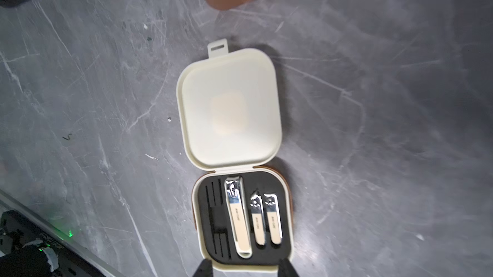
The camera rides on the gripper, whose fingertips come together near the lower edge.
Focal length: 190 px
How far is the cream rounded-square hinged case @ <230, 115> displaced vertically from the end effector's aim, in the end effector frame (cm)?
4.0 centimeters up
Looking down from my wrist, is the black foam insert @ <216, 220> off to my left? Yes or no?
yes
Is the black foam insert @ <216, 220> still farther away than 30 centimeters along the line the tool tip is pointing? Yes or no?
no
What's the forward offset of the cream rounded-square hinged case @ <230, 115> from the fingertips along the tool axis (cm)?
14.5 centimeters
